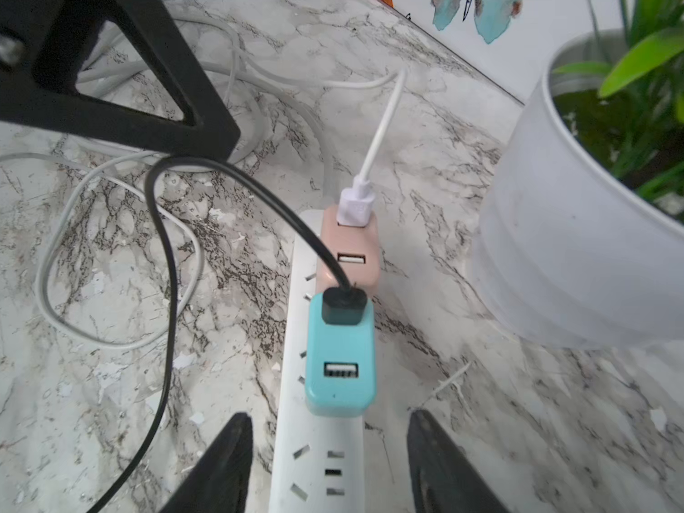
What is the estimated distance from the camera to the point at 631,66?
0.09 meters

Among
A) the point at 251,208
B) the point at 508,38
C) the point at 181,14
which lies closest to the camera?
the point at 251,208

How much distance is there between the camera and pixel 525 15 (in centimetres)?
32.0

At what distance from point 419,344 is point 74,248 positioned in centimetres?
24.1

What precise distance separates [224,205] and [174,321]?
88mm

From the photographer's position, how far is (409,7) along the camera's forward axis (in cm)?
43.0

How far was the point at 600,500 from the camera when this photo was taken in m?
0.16

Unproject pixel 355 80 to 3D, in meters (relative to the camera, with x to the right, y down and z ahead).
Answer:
(0.013, -0.171, 0.320)

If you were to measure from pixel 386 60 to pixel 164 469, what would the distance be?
38.6cm

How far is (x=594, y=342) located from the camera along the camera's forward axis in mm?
155

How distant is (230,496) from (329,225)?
0.10 m

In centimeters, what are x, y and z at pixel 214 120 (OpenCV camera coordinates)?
(-4.3, -4.2, 9.9)

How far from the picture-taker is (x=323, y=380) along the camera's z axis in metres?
0.10

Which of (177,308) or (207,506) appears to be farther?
(177,308)

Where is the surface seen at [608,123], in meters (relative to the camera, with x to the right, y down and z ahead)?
(0.121, -0.056, 0.147)

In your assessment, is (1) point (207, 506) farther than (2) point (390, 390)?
No

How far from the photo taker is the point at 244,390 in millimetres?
167

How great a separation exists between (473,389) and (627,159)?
0.12 m

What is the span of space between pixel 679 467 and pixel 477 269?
0.13 m

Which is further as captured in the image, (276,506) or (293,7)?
(293,7)

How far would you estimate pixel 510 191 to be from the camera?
147 mm

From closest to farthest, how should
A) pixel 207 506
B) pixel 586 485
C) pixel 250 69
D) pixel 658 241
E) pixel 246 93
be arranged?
pixel 207 506 < pixel 658 241 < pixel 586 485 < pixel 246 93 < pixel 250 69

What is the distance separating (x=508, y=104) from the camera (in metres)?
0.32
